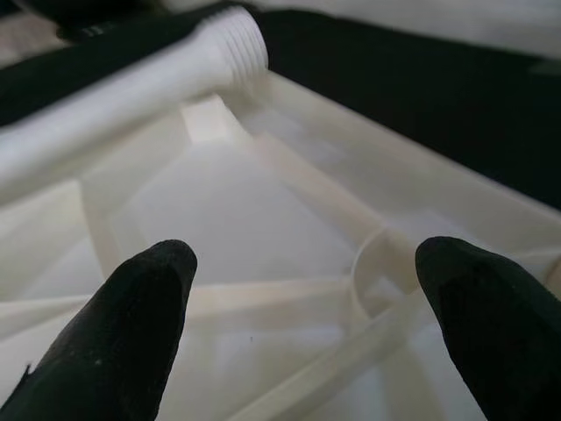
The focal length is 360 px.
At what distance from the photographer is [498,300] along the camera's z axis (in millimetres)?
69

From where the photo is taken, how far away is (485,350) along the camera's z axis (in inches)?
2.83

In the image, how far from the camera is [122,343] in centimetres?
6.3

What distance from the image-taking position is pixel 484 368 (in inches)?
2.85

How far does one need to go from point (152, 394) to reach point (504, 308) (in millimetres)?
70

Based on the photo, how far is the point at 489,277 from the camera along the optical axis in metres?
0.07

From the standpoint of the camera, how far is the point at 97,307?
65mm

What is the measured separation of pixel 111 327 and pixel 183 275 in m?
0.03

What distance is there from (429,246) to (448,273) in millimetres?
12

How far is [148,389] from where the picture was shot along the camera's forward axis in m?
0.07

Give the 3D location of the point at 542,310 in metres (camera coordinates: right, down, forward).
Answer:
(0.046, 0.018, 0.063)

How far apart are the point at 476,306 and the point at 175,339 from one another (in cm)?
6.7

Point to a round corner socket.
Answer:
[386, 264]

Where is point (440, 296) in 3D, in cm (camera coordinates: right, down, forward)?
(3.8, 2.1, 8.8)

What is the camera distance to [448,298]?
0.277 feet
